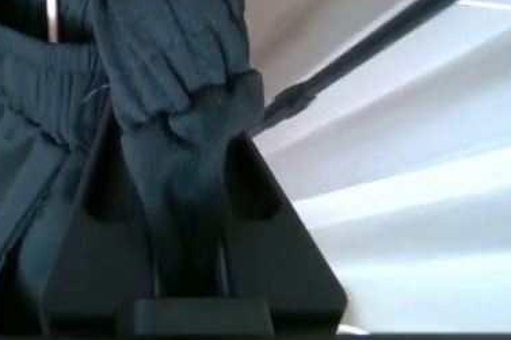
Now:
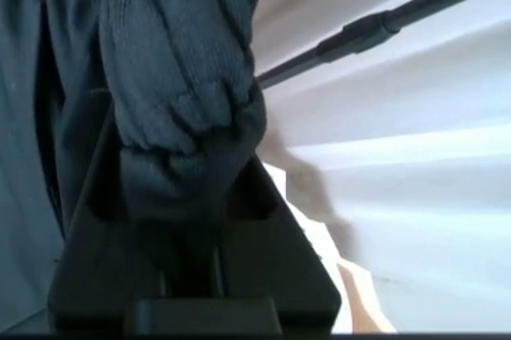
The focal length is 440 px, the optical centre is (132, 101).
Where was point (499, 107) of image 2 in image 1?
[440, 150]
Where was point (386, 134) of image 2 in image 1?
[356, 185]
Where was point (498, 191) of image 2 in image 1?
[463, 228]
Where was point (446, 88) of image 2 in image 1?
[394, 137]
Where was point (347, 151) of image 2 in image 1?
[326, 205]
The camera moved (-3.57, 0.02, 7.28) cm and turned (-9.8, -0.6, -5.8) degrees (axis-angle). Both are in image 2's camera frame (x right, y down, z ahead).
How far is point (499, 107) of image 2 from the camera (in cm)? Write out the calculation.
Match in image 1: (440, 150)
Lens distortion: too large to triangulate
Depth ≈ 65.6 cm
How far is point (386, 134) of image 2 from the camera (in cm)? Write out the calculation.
Match in image 1: (356, 185)
Lens distortion: small
With the camera's turn undone = (356, 185) rotated by (9.8, 0.6, 5.8) degrees = (351, 131)
Parallax in x = 351 − 386 = -35 px
Pixels from centre = 351 − 132 = 219 px
Depth = (focal length × move right − pixels from centre × move ahead) ÷ parallax = (440 × (-3.57) − 219 × 7.28) ÷ (-35) = (-1570.8 − 1594.32) ÷ (-35) = -3165.12 ÷ (-35) = 90.4 cm
